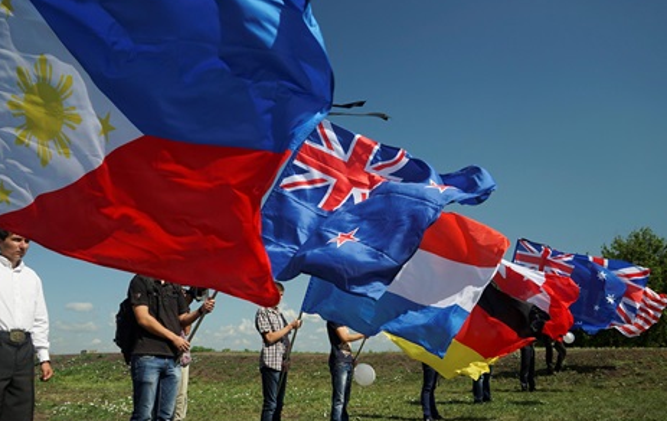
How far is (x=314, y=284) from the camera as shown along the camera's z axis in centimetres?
877

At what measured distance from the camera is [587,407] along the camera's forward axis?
1568cm

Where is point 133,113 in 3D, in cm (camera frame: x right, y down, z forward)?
(-177, -86, 601)

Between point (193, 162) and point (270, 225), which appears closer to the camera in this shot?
point (193, 162)

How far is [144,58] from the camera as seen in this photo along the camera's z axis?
238 inches

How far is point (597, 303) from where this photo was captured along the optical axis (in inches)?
819

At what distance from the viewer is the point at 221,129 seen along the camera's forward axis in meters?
5.99

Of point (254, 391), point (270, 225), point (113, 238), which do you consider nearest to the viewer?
point (113, 238)

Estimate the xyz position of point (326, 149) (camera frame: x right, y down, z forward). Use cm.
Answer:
(-10, -83, 921)

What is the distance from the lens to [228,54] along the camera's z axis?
604 cm

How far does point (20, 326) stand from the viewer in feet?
19.8

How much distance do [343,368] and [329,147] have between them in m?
3.97

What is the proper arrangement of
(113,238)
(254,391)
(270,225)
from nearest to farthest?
1. (113,238)
2. (270,225)
3. (254,391)

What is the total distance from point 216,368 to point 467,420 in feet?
58.2

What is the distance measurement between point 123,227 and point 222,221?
856mm

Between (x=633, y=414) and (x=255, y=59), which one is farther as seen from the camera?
(x=633, y=414)

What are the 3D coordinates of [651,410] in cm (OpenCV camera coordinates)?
(734, 460, 1517)

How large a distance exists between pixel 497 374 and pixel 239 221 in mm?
21759

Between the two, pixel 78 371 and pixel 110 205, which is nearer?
pixel 110 205

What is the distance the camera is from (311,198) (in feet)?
28.2

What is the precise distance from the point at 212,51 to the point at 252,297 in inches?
87.7

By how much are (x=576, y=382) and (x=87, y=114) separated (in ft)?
69.1

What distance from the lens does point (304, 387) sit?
958 inches
